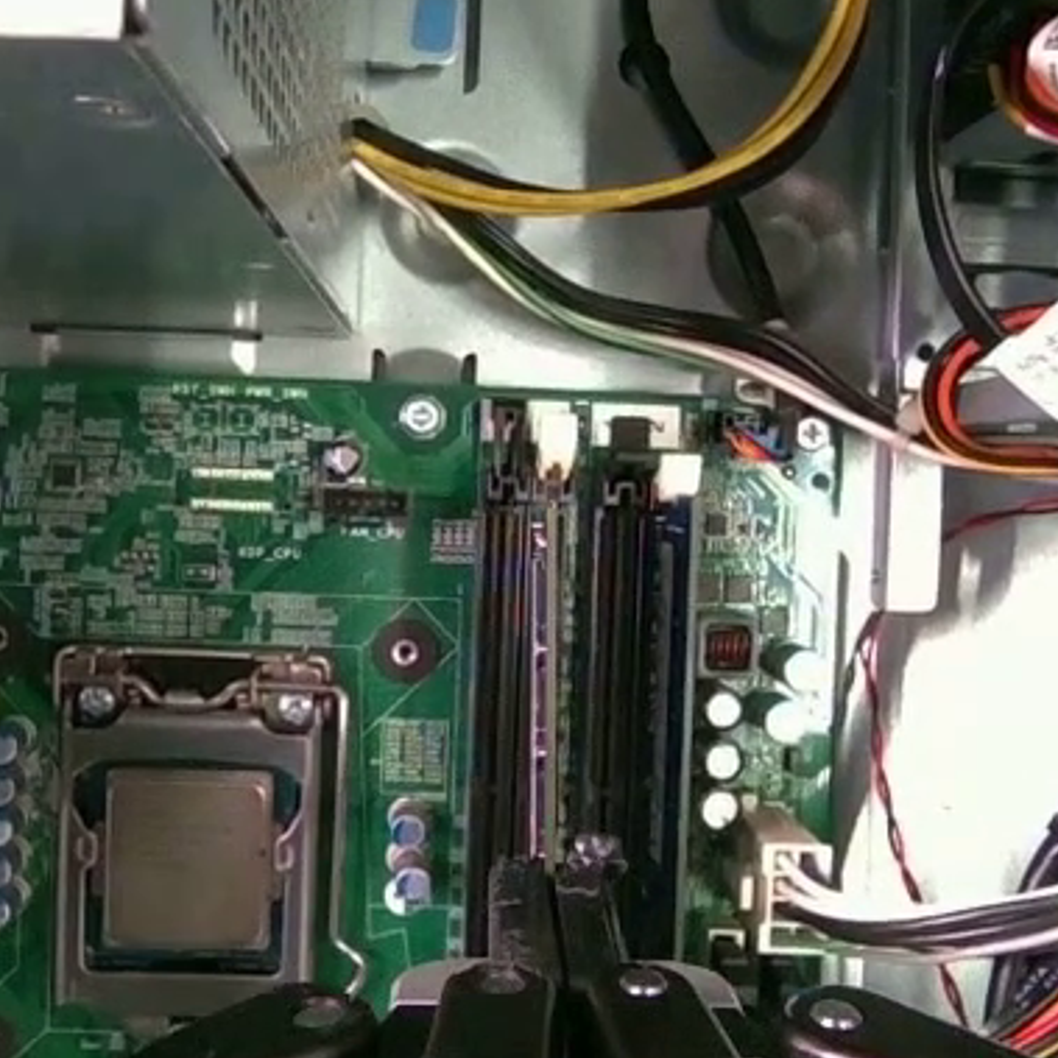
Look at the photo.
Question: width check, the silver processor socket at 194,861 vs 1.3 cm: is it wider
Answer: Yes

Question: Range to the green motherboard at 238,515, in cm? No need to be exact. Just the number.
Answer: 20

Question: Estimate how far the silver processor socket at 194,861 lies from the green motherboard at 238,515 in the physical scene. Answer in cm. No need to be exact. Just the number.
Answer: 6

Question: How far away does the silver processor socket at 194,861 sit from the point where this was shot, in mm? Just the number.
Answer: 198

